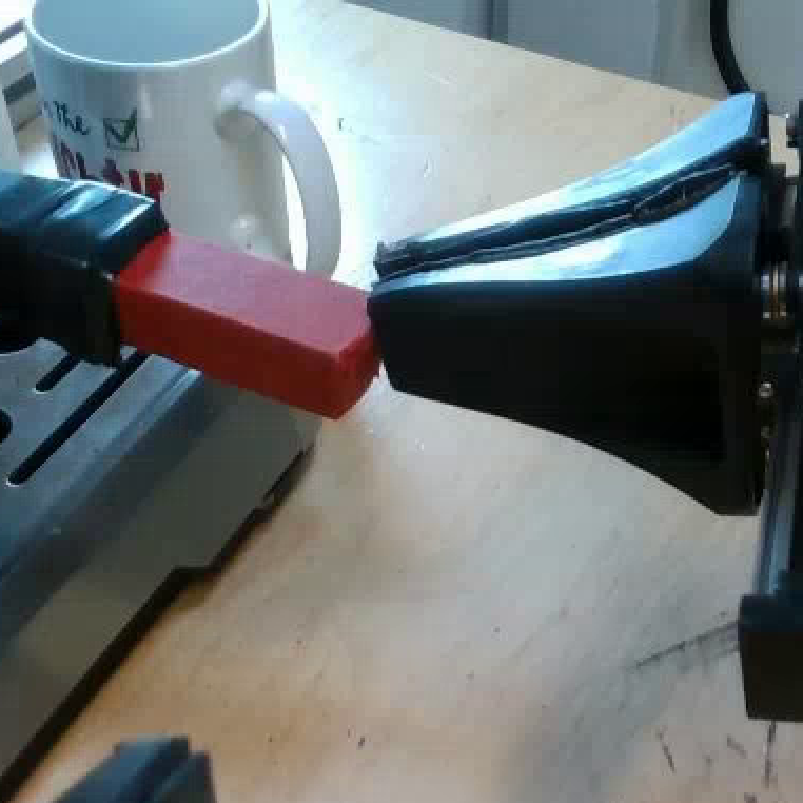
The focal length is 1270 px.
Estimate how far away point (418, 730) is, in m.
0.357
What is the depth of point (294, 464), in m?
0.425
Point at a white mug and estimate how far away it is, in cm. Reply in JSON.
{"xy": [157, 89], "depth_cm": 41.7}
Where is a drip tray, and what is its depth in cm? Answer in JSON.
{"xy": [34, 490], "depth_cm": 33.1}
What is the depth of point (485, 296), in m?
0.206
